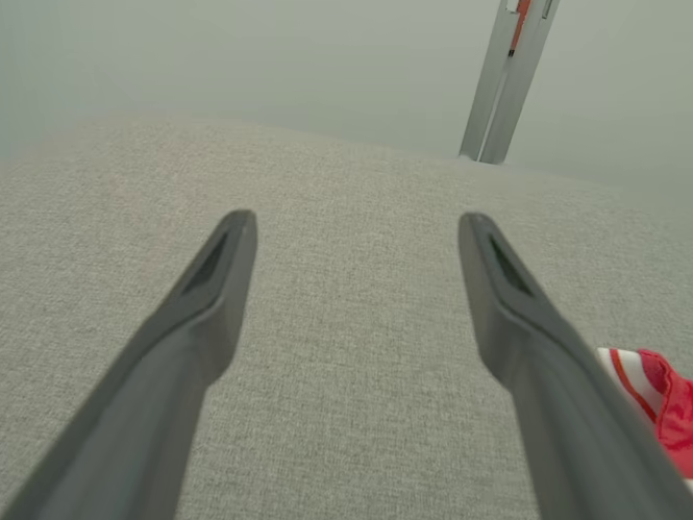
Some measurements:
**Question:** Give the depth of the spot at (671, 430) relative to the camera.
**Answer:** 21.8 cm

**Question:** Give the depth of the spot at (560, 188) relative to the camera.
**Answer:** 45.9 cm

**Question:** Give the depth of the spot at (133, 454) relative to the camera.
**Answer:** 6.4 cm

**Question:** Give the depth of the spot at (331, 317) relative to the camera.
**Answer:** 28.4 cm

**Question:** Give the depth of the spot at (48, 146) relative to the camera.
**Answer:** 42.1 cm

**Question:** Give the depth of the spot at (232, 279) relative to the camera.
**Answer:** 9.0 cm

